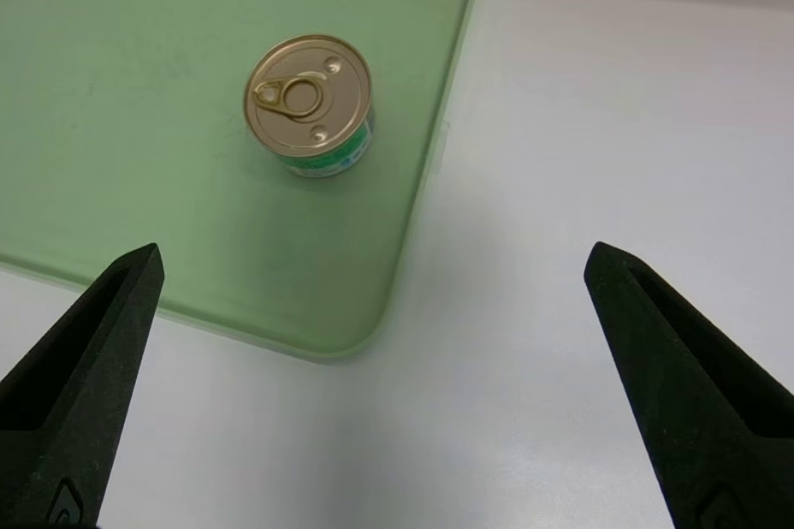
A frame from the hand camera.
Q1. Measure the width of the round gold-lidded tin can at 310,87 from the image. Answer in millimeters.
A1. 64 millimeters

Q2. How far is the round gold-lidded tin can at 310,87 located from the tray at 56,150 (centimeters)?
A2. 17.6 centimeters

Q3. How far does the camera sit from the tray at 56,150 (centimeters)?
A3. 34.8 centimeters

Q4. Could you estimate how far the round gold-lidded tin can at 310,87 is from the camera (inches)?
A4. 11.0 inches

